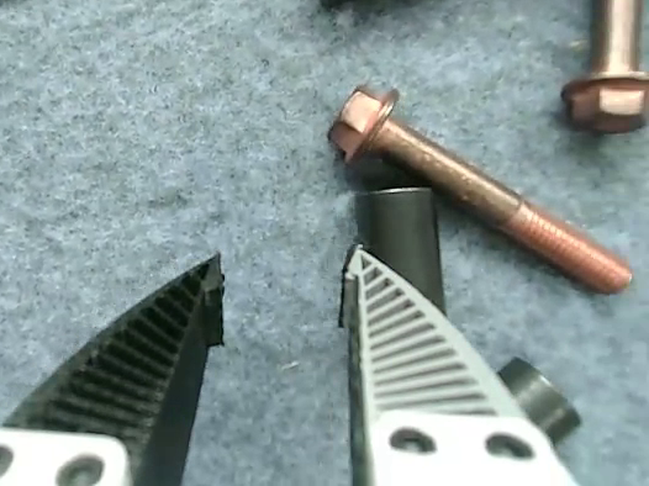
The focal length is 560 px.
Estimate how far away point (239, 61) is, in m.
0.144
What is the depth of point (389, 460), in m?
0.072
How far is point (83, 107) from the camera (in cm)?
14.7
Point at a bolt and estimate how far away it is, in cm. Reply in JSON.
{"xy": [470, 195], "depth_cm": 12.6}
